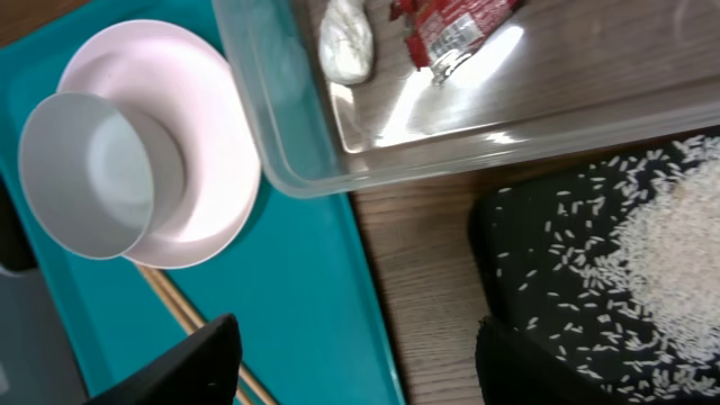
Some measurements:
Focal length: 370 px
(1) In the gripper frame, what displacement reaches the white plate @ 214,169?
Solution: left: 11.3 cm, then down: 2.5 cm, then forward: 19.8 cm
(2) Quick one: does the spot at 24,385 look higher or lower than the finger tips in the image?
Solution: lower
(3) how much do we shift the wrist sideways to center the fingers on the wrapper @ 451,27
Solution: right: 5.8 cm
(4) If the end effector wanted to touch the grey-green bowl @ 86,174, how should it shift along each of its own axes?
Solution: left: 23.0 cm, then down: 3.5 cm, then forward: 21.3 cm
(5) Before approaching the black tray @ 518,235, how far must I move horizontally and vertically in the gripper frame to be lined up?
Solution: right: 10.7 cm, then down: 5.1 cm
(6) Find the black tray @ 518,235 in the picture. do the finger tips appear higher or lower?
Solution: lower
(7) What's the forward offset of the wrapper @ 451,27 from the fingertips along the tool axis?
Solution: 17.8 cm
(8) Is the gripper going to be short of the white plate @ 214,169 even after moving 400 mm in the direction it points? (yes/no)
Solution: no
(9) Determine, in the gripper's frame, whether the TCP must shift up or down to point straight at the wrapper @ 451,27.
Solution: up
